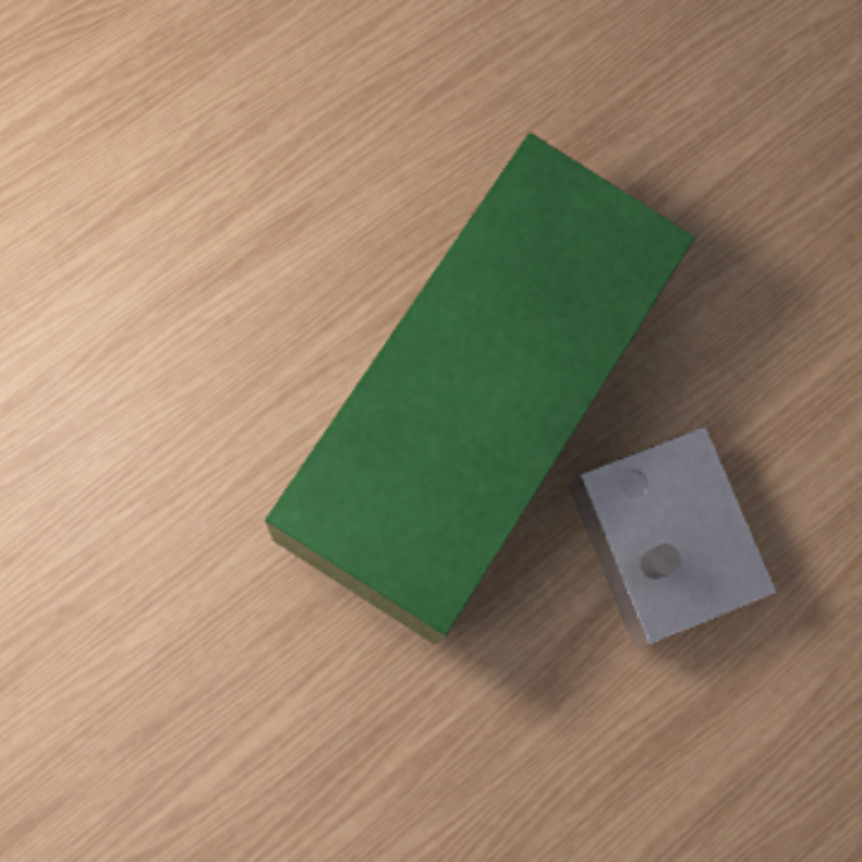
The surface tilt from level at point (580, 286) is 0°.
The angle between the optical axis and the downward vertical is 13°.
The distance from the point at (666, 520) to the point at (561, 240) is 15.2 cm.
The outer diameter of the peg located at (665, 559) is 1.5 cm.
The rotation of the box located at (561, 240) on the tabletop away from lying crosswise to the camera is 57°.
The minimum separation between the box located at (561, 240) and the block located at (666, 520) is 1.6 cm.
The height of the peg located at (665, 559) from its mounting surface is 2.3 cm.
